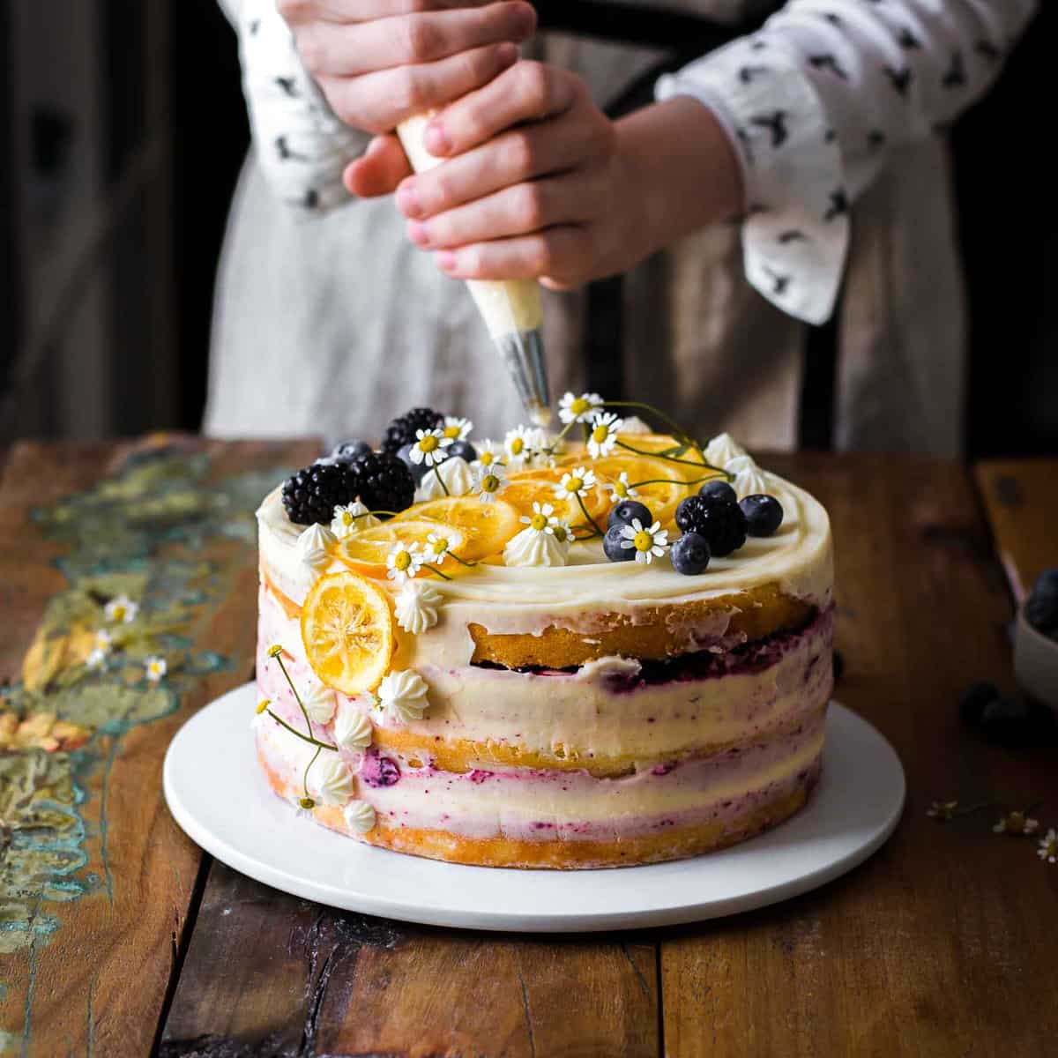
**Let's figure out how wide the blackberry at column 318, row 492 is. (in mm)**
21

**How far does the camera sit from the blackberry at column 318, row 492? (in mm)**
870

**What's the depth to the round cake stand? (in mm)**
816

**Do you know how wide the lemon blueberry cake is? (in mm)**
198

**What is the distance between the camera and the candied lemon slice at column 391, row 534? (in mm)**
843

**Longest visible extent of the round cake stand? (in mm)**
243

